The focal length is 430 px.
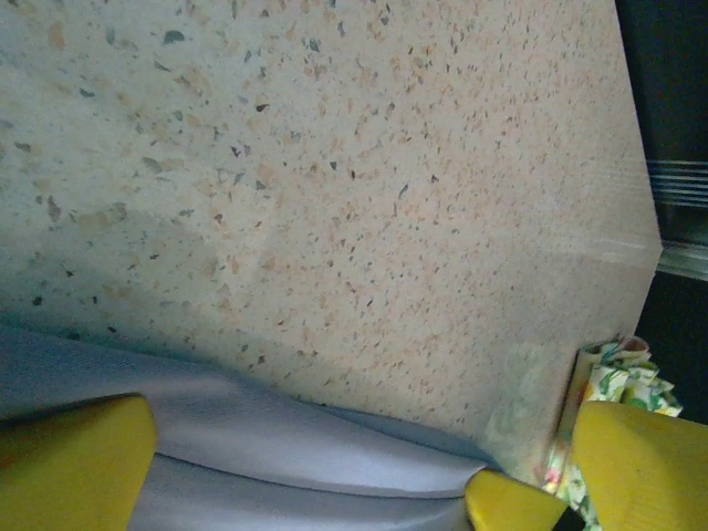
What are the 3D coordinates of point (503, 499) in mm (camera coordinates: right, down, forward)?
(87, 136, 247)

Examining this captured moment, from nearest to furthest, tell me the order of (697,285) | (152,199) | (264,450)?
(152,199) → (264,450) → (697,285)

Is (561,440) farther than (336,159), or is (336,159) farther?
(561,440)

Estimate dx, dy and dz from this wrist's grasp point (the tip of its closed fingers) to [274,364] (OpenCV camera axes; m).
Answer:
(-0.024, -0.005, 0.032)

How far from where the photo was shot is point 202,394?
104 mm

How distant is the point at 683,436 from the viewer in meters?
0.072

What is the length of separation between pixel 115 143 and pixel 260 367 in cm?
6.8

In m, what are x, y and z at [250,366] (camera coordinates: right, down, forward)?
(-0.029, 0.028, 0.119)

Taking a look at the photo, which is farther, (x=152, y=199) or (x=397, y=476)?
(x=397, y=476)

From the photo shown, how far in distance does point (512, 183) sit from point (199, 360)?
169mm

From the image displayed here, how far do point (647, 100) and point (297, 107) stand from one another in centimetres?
36.0

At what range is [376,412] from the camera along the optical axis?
17.0 centimetres

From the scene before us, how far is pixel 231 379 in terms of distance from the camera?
0.110 meters

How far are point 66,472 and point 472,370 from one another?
196mm

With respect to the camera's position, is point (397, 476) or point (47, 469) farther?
point (397, 476)

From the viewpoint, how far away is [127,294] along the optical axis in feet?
0.297

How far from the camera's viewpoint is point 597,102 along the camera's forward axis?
0.907ft

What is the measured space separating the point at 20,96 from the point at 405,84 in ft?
0.339

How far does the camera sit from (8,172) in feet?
0.235

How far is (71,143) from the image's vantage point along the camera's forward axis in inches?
3.04

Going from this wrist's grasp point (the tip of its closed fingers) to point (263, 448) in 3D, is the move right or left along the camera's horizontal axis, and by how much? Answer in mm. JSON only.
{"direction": "left", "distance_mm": 27}

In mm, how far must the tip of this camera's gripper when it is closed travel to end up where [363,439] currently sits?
73

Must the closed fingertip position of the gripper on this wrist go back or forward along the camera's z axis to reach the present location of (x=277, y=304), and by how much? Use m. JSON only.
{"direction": "forward", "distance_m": 0.028}

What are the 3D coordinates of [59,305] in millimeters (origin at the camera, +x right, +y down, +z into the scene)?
(-56, 8, 82)

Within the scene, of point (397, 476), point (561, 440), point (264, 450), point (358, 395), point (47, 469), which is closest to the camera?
point (47, 469)

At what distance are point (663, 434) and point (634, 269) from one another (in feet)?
1.668

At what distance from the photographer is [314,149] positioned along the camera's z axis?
11.8 cm
